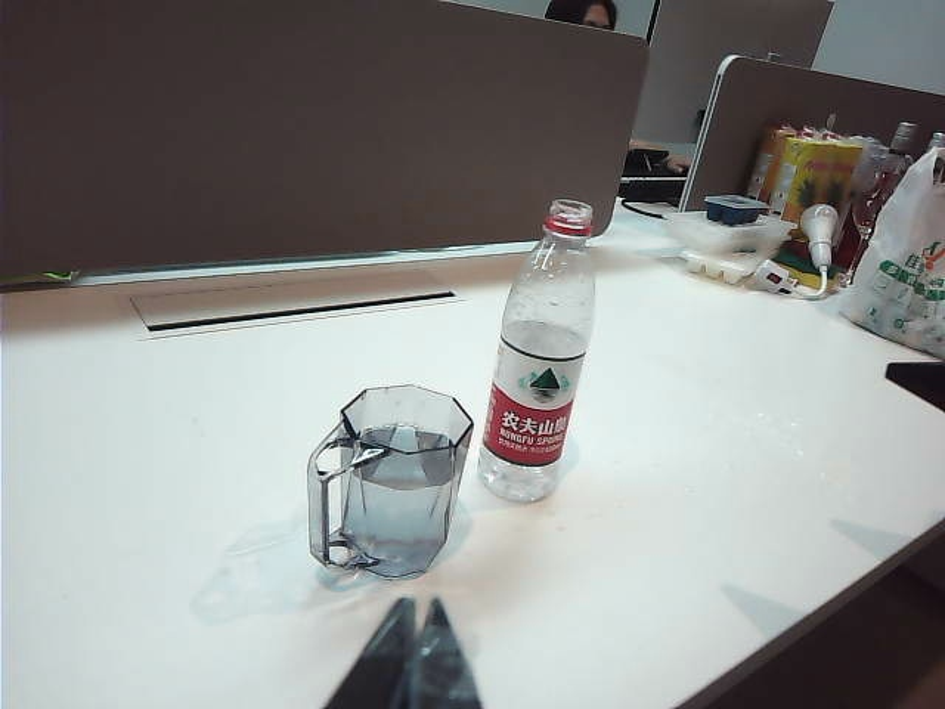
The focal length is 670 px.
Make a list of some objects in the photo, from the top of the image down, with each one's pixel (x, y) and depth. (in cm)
1. gray desk divider: [690, 39]; 155.5 cm
2. gray desk divider: [747, 95]; 126.2 cm
3. gray desk divider: [138, 133]; 72.4 cm
4. glass bottle: [866, 207]; 126.3 cm
5. clear plastic container: [694, 231]; 116.9 cm
6. white plastic bag: [897, 293]; 98.9 cm
7. plastic water bottle: [547, 321]; 45.9 cm
8. clear glass mug: [383, 486]; 39.5 cm

